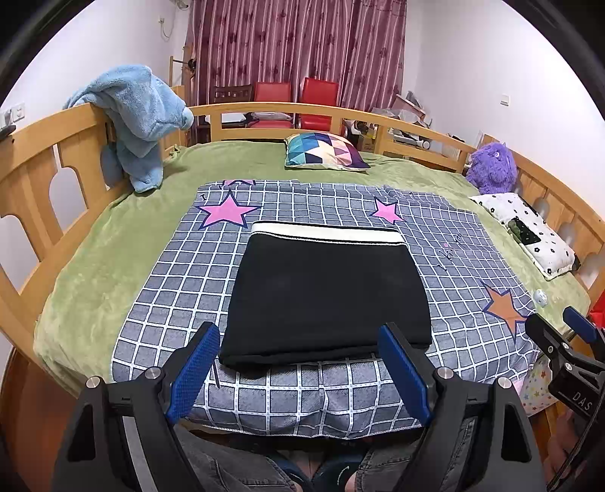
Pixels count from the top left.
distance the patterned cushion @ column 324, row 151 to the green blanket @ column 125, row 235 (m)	0.820
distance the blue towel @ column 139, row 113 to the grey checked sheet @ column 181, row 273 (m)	0.544
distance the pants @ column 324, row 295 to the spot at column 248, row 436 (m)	0.437
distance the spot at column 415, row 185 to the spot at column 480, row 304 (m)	0.716
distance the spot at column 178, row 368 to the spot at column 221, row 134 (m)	1.321
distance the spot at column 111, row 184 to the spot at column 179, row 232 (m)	0.440
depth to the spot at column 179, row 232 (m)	0.521
